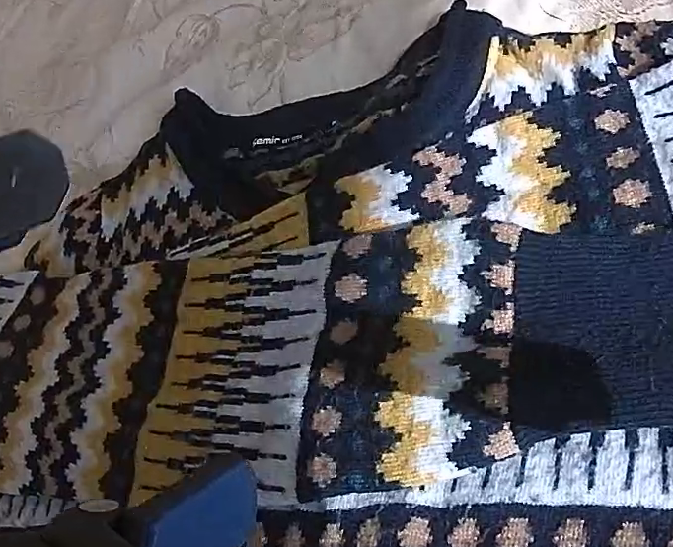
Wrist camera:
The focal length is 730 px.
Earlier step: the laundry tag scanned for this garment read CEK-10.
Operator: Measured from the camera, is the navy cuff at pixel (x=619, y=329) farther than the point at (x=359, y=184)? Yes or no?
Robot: no
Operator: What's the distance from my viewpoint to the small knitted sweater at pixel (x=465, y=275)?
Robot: approx. 10.0 in
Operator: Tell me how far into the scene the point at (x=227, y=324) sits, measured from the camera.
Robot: approx. 12.4 in
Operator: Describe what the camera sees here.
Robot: A knitted garment with a bold pattern in yellow, white, dark navy and pinkish tan lies on a pale cloth with a faint floral design. Parts of a gripper, one of them blue, show at the left and bottom edges, and a dark shadow falls across the knit.
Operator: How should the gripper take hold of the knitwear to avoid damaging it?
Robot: Pinch the fabric gently without snagging the yarn.
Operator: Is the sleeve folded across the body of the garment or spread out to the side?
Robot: The sleeve is folded across the body.
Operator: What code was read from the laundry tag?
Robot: CEK-10
